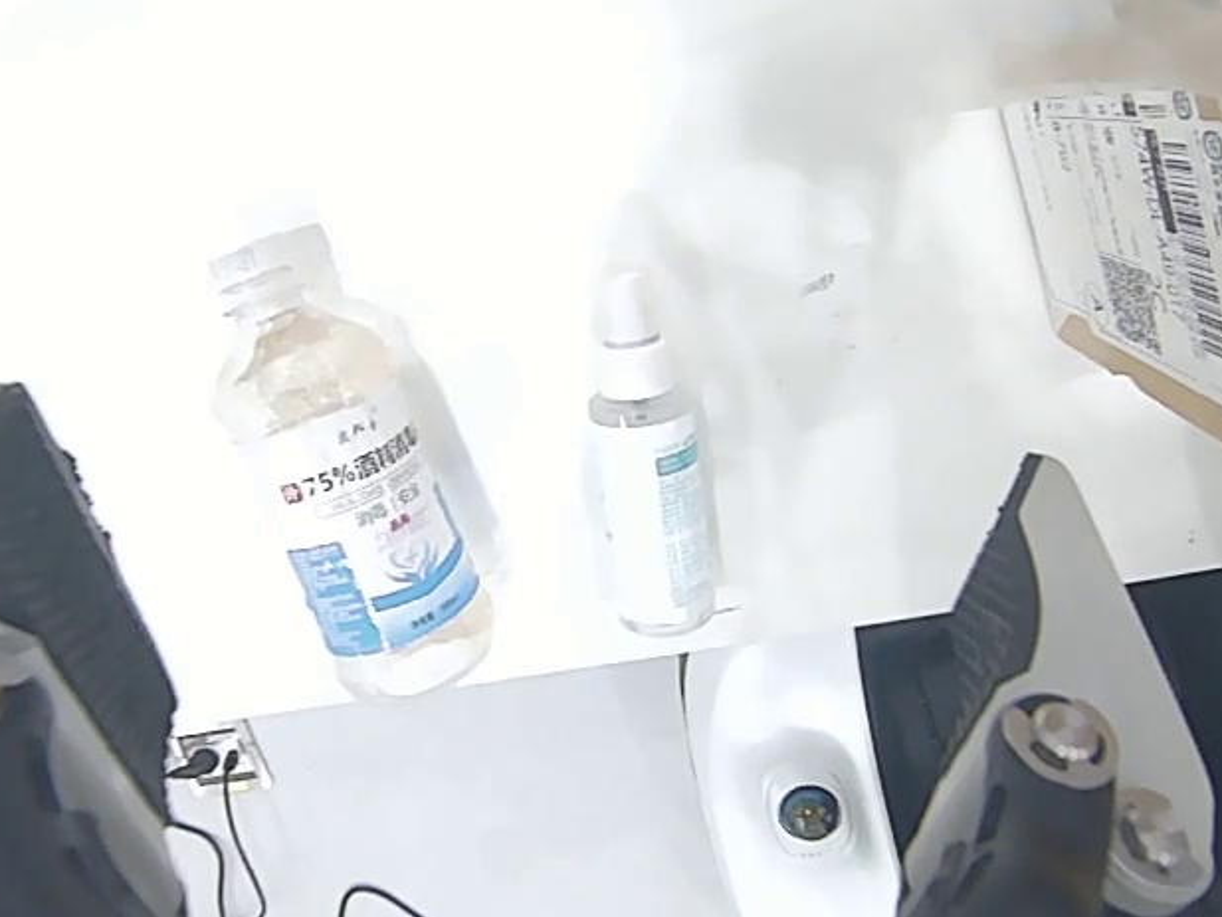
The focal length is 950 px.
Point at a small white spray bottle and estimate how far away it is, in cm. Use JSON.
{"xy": [658, 498], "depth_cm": 34.8}
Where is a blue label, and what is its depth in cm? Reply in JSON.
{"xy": [355, 498], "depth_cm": 33.6}
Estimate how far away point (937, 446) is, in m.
0.369
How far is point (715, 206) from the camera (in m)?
0.347
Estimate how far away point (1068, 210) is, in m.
0.284
